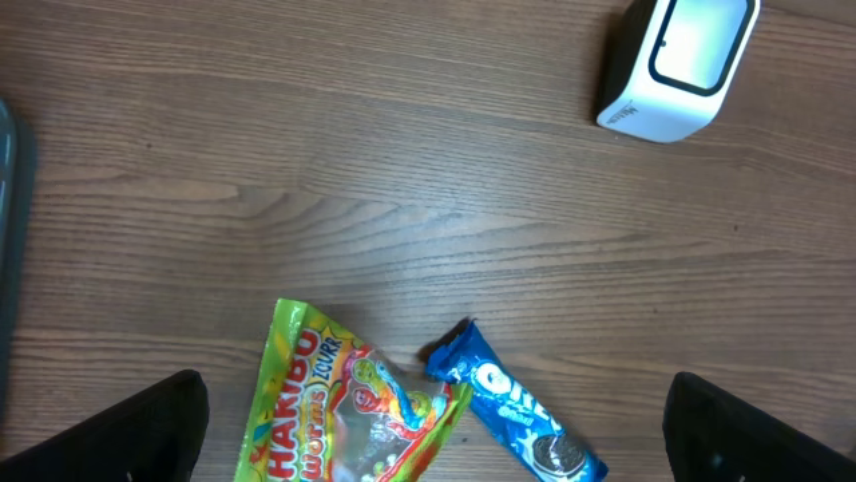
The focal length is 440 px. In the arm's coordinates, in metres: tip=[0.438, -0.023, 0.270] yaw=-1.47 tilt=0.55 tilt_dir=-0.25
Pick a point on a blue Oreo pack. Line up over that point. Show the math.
Blue Oreo pack: at (524, 427)
Spot straight below the gripper: (360, 301)
Offset right in the image ≈ 0.131 m
Offset up in the image ≈ -0.100 m
Image right, in the arm's axes = (cos(yaw), sin(yaw)) = (cos(-1.47), sin(-1.47)) = (0.101, -0.995)
Image up, in the arm's axes = (-sin(yaw), cos(yaw)) = (0.995, 0.101)
Move = offset right * image right + offset up * image up = 0.131 * (0.101, -0.995) + (-0.100) * (0.995, 0.101) = (-0.086, -0.140) m
Target = tip + move = (0.438, -0.023) + (-0.086, -0.140) = (0.352, -0.163) m
Length of the move = sqrt((-0.086)^2 + (-0.140)^2) = 0.164 m
Already lined up (within 0.02 m)? 0.164 >= 0.02, so no
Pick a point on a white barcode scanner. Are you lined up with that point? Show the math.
White barcode scanner: at (682, 39)
Spot straight below the gripper: (360, 301)
Offset right in the image ≈ 0.245 m
Offset up in the image ≈ 0.213 m
Image right, in the arm's axes = (cos(yaw), sin(yaw)) = (cos(-1.47), sin(-1.47)) = (0.101, -0.995)
Image up, in the arm's axes = (-sin(yaw), cos(yaw)) = (0.995, 0.101)
Move = offset right * image right + offset up * image up = 0.245 * (0.101, -0.995) + 0.213 * (0.995, 0.101) = (0.237, -0.222) m
Target = tip + move = (0.438, -0.023) + (0.237, -0.222) = (0.675, -0.245) m
Length of the move = sqrt(0.237^2 + (-0.222)^2) = 0.325 m
Lined up (within 0.02 m)? 0.325 >= 0.02, so no
